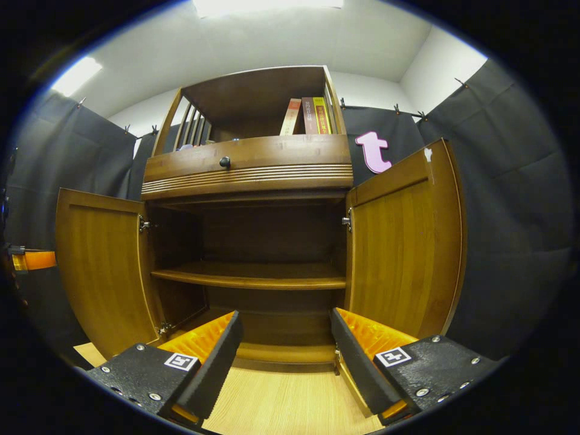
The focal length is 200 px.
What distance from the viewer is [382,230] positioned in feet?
0.89

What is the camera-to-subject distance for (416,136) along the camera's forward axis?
961 millimetres

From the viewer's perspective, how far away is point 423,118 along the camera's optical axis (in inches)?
37.95

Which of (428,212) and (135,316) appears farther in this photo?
(135,316)

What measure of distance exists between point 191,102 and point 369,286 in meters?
1.01

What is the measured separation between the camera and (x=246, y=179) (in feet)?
1.39

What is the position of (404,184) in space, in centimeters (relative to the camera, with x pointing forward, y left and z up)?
(20.2, -13.9, 4.6)

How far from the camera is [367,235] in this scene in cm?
32.8

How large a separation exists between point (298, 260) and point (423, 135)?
1235 millimetres

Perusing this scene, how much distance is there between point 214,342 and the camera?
0.09 m

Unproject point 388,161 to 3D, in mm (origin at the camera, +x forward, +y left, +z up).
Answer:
(962, -563, 363)

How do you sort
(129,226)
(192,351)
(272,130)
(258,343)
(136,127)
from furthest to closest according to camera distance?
(136,127) > (272,130) > (258,343) > (129,226) > (192,351)

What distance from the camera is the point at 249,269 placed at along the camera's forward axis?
0.59 m

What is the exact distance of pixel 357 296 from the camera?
35.2 cm

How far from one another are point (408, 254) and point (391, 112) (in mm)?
1332

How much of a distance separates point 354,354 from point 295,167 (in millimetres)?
406

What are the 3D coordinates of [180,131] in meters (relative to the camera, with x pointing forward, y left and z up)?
(0.628, 0.441, 0.407)

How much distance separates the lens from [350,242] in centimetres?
41.1

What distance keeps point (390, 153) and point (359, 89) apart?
1.18 metres

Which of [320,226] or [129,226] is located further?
[320,226]

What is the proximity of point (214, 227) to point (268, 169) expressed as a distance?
1.701ft

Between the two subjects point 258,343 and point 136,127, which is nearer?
point 258,343

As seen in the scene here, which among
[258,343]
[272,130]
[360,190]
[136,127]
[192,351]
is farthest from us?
[136,127]
